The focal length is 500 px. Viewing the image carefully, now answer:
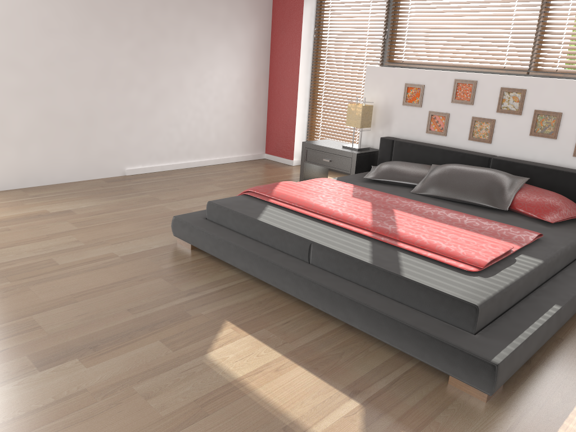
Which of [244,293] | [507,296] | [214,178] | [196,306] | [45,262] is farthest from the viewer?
[214,178]

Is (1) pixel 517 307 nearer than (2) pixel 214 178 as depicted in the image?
Yes

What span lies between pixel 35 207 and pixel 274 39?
11.0ft

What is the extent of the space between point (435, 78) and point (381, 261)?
2610 mm

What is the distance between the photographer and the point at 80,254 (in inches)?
120

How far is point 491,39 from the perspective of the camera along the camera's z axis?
435 cm

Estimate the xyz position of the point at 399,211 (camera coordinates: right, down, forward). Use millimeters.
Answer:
(705, -27, 3166)

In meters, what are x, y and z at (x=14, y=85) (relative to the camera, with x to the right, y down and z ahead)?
(-2.25, -1.07, 4.10)

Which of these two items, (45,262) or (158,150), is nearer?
(45,262)

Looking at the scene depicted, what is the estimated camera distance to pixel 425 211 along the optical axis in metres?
3.20

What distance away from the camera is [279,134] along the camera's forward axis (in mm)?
6059

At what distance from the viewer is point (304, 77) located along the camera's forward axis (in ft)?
18.9

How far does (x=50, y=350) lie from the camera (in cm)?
208

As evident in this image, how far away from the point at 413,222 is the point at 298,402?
4.59 ft

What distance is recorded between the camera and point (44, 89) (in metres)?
4.28

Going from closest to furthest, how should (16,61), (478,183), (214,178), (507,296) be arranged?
(507,296) → (478,183) → (16,61) → (214,178)

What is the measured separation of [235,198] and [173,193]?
4.44 ft

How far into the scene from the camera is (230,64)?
5582 millimetres

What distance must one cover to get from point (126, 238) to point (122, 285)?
724 mm

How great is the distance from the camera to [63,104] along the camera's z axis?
4.42m

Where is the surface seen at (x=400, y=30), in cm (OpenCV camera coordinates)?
(111, -182, 489)

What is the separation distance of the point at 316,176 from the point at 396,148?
1008mm

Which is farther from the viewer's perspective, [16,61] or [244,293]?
[16,61]
